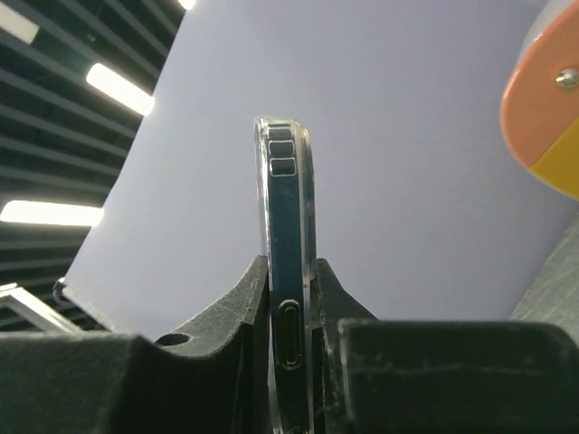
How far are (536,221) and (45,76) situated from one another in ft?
9.04

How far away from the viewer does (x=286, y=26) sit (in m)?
0.78

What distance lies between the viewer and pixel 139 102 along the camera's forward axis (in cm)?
279.0

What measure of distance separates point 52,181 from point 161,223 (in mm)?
2265

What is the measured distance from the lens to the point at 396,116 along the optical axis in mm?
737

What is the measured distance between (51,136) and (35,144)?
0.336 feet

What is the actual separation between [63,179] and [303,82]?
254.5cm

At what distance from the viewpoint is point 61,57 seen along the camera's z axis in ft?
7.91

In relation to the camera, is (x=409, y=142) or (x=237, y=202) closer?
(x=409, y=142)

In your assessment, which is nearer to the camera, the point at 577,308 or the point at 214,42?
the point at 577,308

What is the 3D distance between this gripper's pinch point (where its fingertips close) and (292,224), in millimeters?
43

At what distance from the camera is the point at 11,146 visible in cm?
241.7

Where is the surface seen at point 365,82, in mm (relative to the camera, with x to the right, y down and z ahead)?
(147, -260, 749)

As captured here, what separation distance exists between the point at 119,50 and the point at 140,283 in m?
2.33

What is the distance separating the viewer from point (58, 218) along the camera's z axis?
9.101ft

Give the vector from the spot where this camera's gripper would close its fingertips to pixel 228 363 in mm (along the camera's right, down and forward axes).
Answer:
(-12, 3, -93)

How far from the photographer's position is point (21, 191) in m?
2.57

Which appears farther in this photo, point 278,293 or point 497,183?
point 497,183

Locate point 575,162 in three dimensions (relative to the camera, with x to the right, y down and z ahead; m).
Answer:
(0.311, -0.059, 0.404)

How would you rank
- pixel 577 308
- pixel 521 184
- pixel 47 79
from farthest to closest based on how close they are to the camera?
pixel 47 79
pixel 521 184
pixel 577 308

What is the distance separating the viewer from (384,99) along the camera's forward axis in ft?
2.43

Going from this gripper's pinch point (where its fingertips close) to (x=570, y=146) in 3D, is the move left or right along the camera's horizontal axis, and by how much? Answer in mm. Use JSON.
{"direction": "right", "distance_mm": 296}

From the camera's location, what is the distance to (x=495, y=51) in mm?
689

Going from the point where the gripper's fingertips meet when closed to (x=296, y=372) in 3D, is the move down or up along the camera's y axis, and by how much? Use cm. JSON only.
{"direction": "down", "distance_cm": 2.5}

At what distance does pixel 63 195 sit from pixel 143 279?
7.563 ft

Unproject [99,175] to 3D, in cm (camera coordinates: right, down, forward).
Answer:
(-140.7, -30.7, 299.9)

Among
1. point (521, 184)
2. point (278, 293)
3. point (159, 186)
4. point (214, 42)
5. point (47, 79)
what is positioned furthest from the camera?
point (47, 79)
